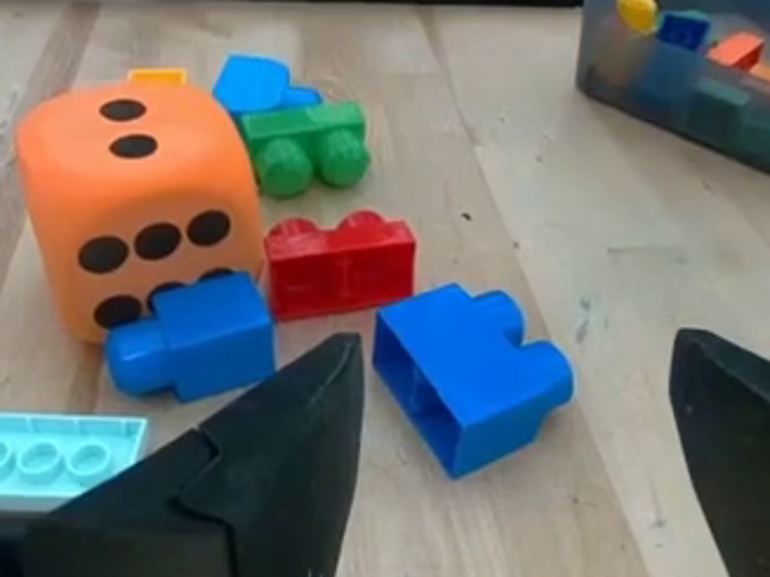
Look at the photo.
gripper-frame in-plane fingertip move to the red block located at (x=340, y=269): left 2.1 in; down 2.9 in
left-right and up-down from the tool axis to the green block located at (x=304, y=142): left 3.2 in; down 1.6 in
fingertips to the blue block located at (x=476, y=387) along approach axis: 5.5 in
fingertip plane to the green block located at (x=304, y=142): 11.4 in
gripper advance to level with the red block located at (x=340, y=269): 7.9 in
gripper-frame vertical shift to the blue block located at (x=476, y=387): down 3.7 in
